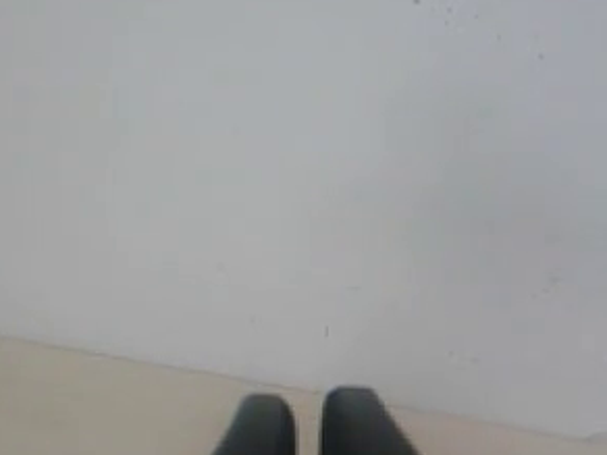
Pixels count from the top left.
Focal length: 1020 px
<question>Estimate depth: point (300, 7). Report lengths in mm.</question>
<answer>641 millimetres</answer>
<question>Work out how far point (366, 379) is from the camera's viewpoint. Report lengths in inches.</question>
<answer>28.6 inches</answer>
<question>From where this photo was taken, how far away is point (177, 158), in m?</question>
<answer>0.665 metres</answer>
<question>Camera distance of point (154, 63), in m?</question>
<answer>0.645 metres</answer>
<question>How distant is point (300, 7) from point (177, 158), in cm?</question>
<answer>12.5 centimetres</answer>
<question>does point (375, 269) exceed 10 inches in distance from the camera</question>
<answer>Yes</answer>
